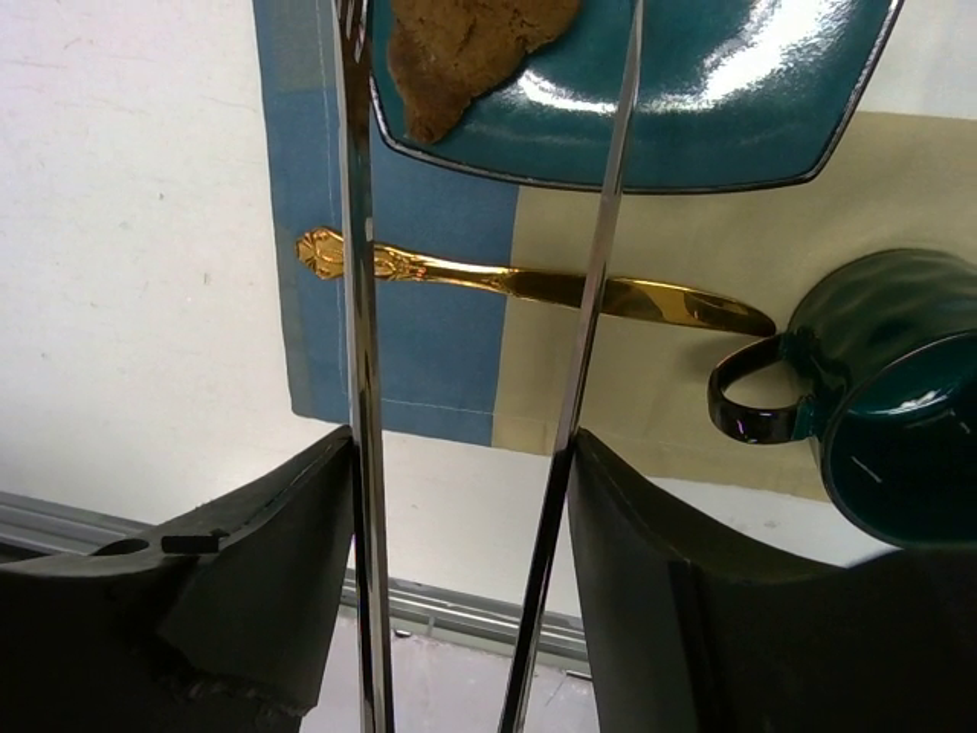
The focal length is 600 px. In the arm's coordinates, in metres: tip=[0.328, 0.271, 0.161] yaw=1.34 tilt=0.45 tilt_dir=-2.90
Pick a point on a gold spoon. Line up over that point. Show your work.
Gold spoon: at (535, 281)
Spot straight below the gripper: (544, 269)
Offset right in the image ~ -0.003 m
Offset up in the image ~ -0.007 m
Image right, in the arm's axes = (cos(yaw), sin(yaw)) = (cos(1.34), sin(1.34)) = (0.229, 0.973)
Image up, in the arm's axes = (-sin(yaw), cos(yaw)) = (-0.973, 0.229)
Move = offset right * image right + offset up * image up = -0.003 * (0.229, 0.973) + (-0.007) * (-0.973, 0.229) = (0.006, -0.005) m
Target = tip + move = (0.328, 0.271) + (0.006, -0.005) = (0.334, 0.266) m
Length of the move = sqrt(0.006**2 + (-0.005)**2) = 0.008 m
Lined up to begin with (within 0.02 m)? 0.008 < 0.02, so yes
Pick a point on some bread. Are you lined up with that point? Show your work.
Bread: at (460, 52)
Spot straight below the gripper: (544, 269)
Offset right in the image ~ -0.024 m
Offset up in the image ~ 0.087 m
Image right, in the arm's axes = (cos(yaw), sin(yaw)) = (cos(1.34), sin(1.34)) = (0.229, 0.973)
Image up, in the arm's axes = (-sin(yaw), cos(yaw)) = (-0.973, 0.229)
Move = offset right * image right + offset up * image up = -0.024 * (0.229, 0.973) + 0.087 * (-0.973, 0.229) = (-0.090, -0.003) m
Target = tip + move = (0.328, 0.271) + (-0.090, -0.003) = (0.238, 0.268) m
Length of the move = sqrt((-0.090)**2 + (-0.003)**2) = 0.090 m
Lined up (within 0.02 m)? 0.090 >= 0.02, so no
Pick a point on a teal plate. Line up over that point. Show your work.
Teal plate: at (733, 107)
Spot straight below the gripper: (544, 269)
Offset right in the image ~ 0.068 m
Offset up in the image ~ 0.070 m
Image right, in the arm's axes = (cos(yaw), sin(yaw)) = (cos(1.34), sin(1.34)) = (0.229, 0.973)
Image up, in the arm's axes = (-sin(yaw), cos(yaw)) = (-0.973, 0.229)
Move = offset right * image right + offset up * image up = 0.068 * (0.229, 0.973) + 0.070 * (-0.973, 0.229) = (-0.053, 0.082) m
Target = tip + move = (0.328, 0.271) + (-0.053, 0.082) = (0.275, 0.353) m
Length of the move = sqrt((-0.053)**2 + 0.082**2) = 0.098 m
Lined up to begin with (within 0.02 m)? 0.098 >= 0.02, so no
